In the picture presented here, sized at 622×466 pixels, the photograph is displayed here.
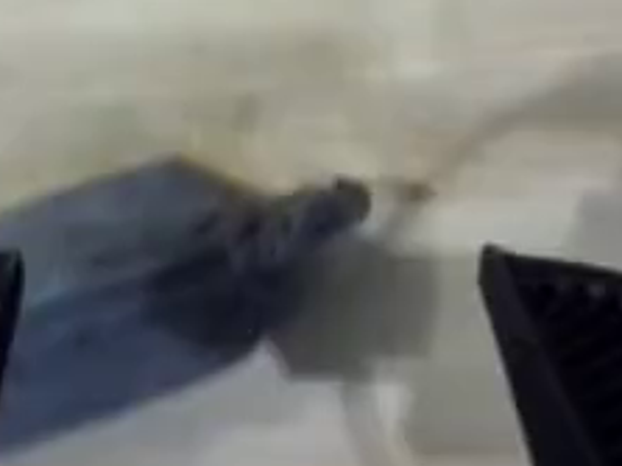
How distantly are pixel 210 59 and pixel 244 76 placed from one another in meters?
0.015

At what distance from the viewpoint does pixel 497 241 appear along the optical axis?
1.190 ft

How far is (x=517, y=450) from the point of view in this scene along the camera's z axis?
0.362m

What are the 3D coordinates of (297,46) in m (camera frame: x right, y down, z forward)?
(-0.005, -0.069, 0.376)

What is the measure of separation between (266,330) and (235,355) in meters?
0.015

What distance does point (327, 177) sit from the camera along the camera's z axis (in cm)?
37.4

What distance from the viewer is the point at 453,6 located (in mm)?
366

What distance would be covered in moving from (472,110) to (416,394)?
0.337 ft

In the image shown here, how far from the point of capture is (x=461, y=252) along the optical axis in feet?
1.198

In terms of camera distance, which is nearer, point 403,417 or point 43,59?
point 403,417

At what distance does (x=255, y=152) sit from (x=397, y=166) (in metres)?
0.053

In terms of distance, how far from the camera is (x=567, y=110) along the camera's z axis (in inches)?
14.14

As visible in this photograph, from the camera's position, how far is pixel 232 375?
1.246 ft

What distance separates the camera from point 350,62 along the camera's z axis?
373 mm

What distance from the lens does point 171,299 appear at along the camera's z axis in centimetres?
33.3

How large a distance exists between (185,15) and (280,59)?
0.041 metres

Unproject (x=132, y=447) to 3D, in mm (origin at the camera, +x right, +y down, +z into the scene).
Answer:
(-68, 81, 386)

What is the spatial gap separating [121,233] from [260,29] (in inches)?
3.84

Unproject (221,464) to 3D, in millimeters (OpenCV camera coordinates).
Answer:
(-34, 86, 380)
